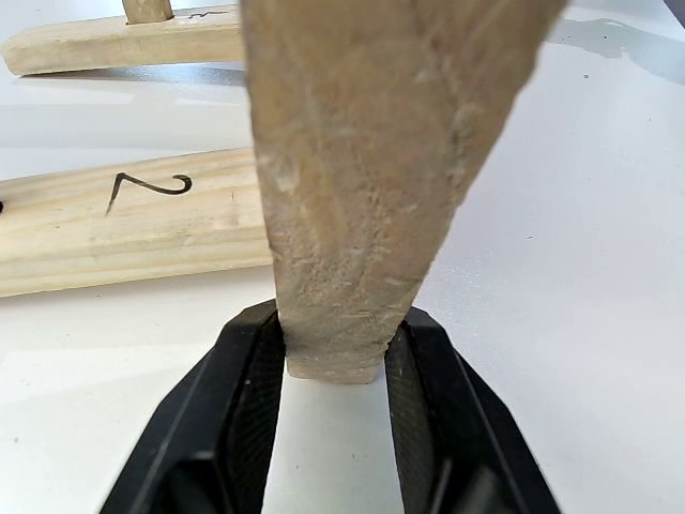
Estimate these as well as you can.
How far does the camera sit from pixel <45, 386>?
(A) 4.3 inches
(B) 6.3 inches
A

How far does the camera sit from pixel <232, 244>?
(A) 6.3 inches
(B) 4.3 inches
B

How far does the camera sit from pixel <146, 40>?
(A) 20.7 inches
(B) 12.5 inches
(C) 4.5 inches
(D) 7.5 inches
D

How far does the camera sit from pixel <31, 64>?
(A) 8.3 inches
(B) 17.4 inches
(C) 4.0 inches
A

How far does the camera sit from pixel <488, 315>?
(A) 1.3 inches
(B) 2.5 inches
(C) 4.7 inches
C

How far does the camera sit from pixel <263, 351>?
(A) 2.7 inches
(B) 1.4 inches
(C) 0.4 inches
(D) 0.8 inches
A

